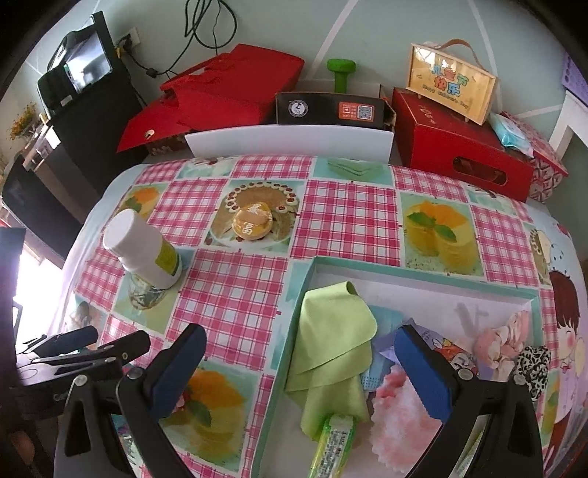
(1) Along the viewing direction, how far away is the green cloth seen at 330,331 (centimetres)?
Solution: roughly 17.2 cm
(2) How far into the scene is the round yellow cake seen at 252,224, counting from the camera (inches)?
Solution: roughly 10.1 in
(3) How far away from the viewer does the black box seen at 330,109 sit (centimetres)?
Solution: roughly 30.3 cm
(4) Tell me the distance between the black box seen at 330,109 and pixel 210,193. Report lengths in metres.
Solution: roughly 0.233 m
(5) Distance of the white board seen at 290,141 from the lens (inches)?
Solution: roughly 13.9 in
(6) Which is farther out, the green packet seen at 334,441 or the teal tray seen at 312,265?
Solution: the teal tray
